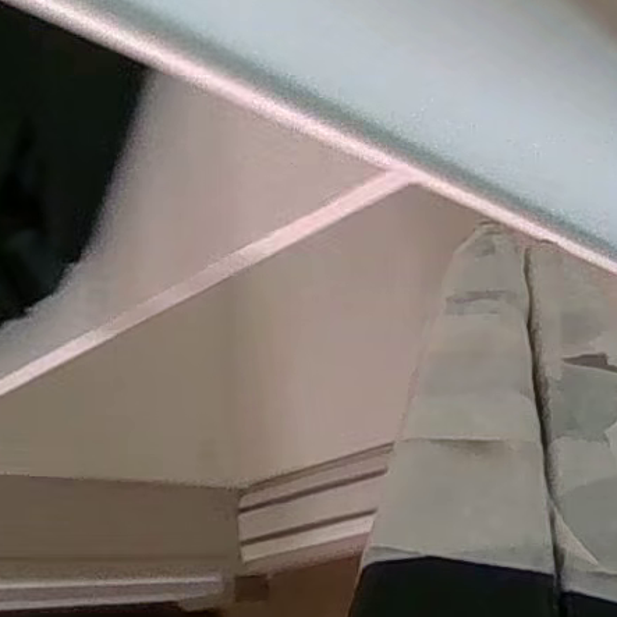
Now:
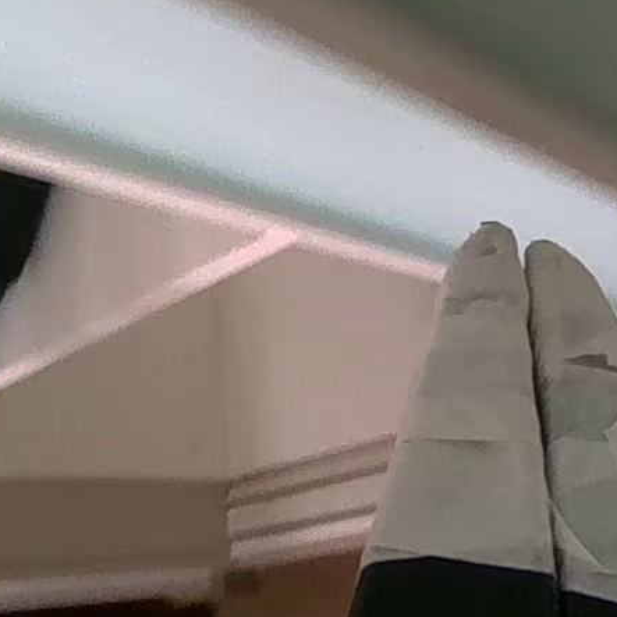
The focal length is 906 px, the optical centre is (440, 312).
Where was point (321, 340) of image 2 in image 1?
[332, 349]
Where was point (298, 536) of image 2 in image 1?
[310, 538]
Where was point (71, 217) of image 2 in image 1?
[136, 196]
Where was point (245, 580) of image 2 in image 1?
[255, 584]
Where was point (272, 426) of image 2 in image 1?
[283, 431]
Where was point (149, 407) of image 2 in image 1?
[166, 413]
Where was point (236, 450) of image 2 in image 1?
[248, 455]
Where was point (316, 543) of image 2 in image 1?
[328, 544]
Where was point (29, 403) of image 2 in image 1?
[55, 405]
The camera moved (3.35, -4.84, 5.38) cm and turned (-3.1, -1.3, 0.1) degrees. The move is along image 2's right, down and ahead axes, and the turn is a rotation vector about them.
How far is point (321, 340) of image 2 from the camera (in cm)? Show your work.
Same point in image 1: (332, 349)
Lens distortion: small
Corrected for the turn = (332, 349) rotated by (3.1, 1.3, -0.1) degrees = (353, 300)
Shift in y = 300 - 340 = -40 px
Pixels from centre = 300 - 312 = -12 px
Depth = (focal length × move down - pixels from centre × move ahead) / shift = (906 × (-4.84) - (-12) × 5.38) / (-40) = (-4385.04 - (-64.56)) / (-40) = -4320.48 / (-40) = 108.0 cm
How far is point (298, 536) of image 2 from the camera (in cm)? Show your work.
Same point in image 1: (310, 538)
Lens distortion: small
Corrected for the turn = (310, 538) rotated by (3.1, 1.3, -0.1) degrees = (333, 486)
Shift in y = 486 - 536 = -50 px
Pixels from centre = 486 - 312 = 174 px
Depth = (focal length × move down - pixels from centre × move ahead) / shift = (906 × (-4.84) - 174 × 5.38) / (-50) = (-4385.04 - 936.12) / (-50) = -5321.16 / (-50) = 106.4 cm
